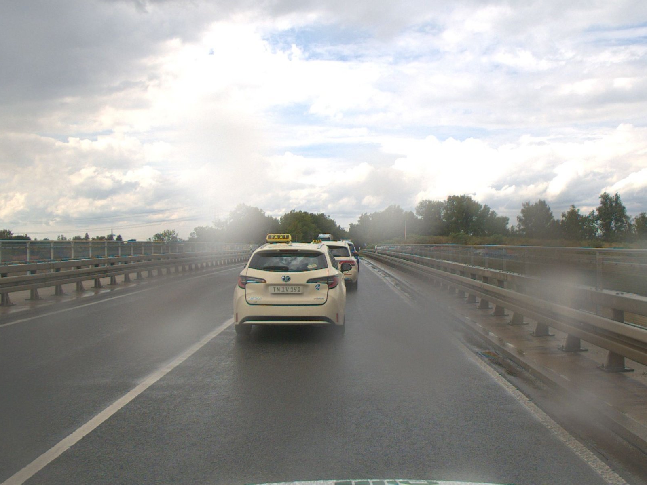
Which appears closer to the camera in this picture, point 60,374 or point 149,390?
point 149,390

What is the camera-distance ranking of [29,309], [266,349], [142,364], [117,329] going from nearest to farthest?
[142,364], [266,349], [117,329], [29,309]

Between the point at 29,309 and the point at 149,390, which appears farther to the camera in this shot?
the point at 29,309

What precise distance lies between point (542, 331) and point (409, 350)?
225 cm

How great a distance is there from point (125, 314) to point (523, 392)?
9233 mm

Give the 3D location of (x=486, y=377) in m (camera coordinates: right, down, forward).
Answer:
(1.84, 1.46, 7.30)

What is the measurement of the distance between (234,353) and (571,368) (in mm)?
4306

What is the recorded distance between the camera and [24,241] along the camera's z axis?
21.6m

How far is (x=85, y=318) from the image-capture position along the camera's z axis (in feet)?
41.6

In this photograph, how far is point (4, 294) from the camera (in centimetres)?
1401

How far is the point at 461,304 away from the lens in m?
14.6

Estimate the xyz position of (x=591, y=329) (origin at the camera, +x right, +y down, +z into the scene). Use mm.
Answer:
(3029, 937, 7252)

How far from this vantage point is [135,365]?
7.96 meters

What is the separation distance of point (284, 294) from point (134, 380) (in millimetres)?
2935

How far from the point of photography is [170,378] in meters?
7.27

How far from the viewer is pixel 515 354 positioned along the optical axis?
8.41 m

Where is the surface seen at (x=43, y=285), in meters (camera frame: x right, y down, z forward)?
(-6.39, 0.95, 15.21)

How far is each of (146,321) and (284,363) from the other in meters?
4.94

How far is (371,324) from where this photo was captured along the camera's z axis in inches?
465

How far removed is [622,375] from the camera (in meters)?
6.76

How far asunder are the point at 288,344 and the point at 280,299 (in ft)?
2.09

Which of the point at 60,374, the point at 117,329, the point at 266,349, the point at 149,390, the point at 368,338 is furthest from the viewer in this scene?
the point at 117,329

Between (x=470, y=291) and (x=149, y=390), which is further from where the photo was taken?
(x=470, y=291)
